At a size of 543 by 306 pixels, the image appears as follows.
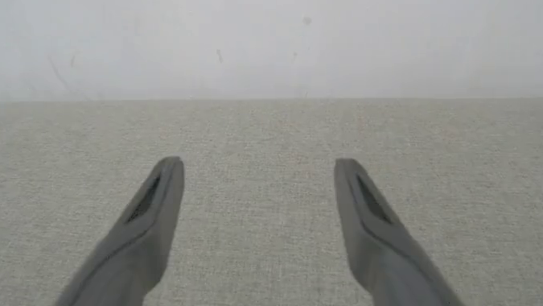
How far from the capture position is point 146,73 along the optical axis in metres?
0.591

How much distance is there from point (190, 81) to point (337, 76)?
219 millimetres

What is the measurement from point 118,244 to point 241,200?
0.203 m

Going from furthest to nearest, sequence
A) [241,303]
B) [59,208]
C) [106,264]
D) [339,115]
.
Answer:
[339,115]
[59,208]
[241,303]
[106,264]

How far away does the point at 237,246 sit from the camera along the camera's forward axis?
9.88 inches

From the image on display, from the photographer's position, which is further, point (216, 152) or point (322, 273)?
point (216, 152)

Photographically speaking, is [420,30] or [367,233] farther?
[420,30]

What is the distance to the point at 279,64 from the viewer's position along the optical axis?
55.8 centimetres

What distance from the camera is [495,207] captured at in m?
0.264

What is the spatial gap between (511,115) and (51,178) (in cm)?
39.7

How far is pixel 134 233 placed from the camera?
0.084 meters

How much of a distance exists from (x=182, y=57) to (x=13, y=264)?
37.9 cm

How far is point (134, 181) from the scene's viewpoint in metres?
0.307

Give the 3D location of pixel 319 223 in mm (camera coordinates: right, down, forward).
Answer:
(31, 45, 262)

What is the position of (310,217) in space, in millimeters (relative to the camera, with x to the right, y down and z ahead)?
(25, 42, 265)

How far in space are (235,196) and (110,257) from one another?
0.208 m

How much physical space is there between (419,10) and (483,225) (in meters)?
0.330

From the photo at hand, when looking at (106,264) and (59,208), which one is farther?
(59,208)

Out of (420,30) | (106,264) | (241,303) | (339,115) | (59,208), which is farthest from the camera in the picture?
(420,30)

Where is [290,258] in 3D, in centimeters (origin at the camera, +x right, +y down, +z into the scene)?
(1.1, 6.2, 24.2)

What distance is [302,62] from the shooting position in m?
0.552

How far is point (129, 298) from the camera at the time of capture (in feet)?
0.247

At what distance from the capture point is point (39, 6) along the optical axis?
21.12 inches
